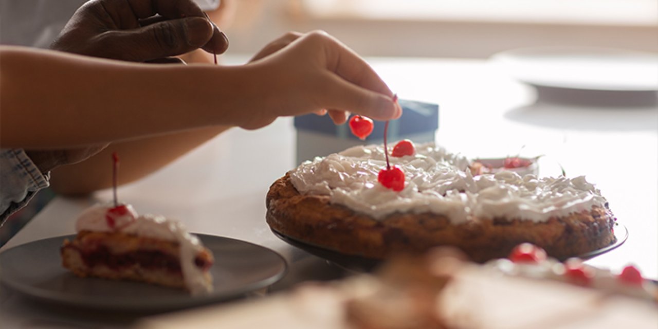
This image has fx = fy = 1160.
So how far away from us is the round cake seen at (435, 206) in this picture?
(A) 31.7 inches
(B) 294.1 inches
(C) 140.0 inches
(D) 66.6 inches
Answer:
(A)
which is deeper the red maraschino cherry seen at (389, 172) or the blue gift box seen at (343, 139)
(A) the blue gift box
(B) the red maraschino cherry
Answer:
(A)
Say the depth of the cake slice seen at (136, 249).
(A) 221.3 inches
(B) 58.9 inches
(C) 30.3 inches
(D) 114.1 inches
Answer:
(C)
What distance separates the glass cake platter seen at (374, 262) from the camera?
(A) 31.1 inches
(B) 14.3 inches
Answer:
(A)
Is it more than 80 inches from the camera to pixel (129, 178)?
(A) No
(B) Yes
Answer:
(A)
